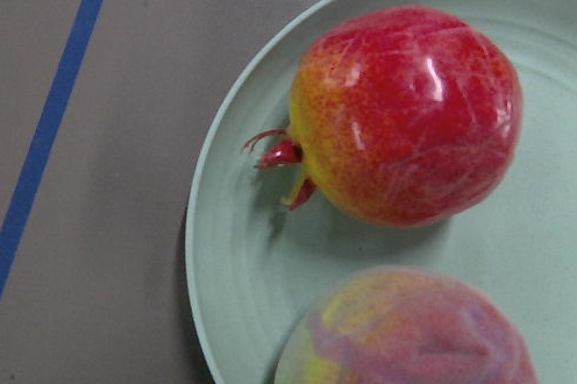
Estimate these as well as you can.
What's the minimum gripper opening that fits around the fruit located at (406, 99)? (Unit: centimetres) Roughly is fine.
8 centimetres
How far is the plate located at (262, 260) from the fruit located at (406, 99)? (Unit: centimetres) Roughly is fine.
9 centimetres
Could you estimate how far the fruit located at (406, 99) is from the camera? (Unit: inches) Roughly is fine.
6 inches
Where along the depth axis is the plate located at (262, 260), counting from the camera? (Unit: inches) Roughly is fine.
9 inches
